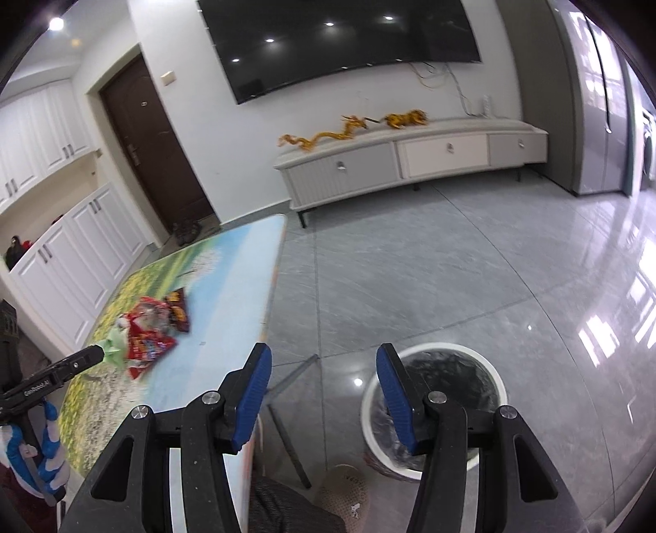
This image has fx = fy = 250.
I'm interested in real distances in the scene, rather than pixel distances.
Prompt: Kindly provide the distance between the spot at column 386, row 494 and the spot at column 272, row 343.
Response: About 63.6 cm, straight-line.

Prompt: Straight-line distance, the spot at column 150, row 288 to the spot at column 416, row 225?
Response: About 113.5 cm.

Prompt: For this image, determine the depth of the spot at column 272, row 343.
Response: I'd estimate 89.3 cm.

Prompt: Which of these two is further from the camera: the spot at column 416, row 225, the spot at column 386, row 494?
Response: The spot at column 416, row 225 is further.

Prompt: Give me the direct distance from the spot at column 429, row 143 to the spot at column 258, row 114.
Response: Close to 100.3 cm.

